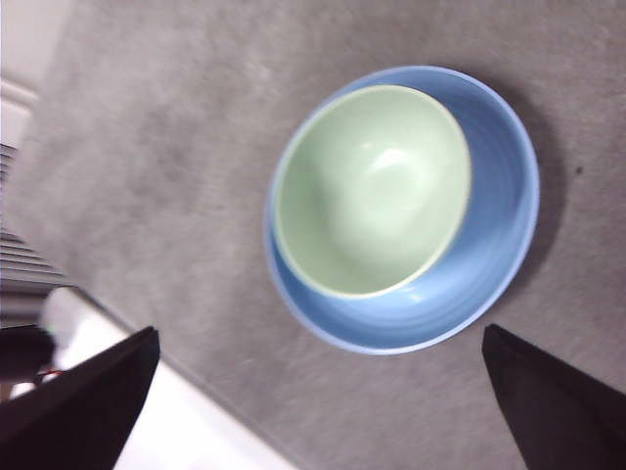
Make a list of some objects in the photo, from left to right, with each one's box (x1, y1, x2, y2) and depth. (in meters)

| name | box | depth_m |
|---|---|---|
| blue bowl | [264, 66, 539, 354] | 0.286 |
| light green bowl | [273, 85, 471, 297] | 0.331 |

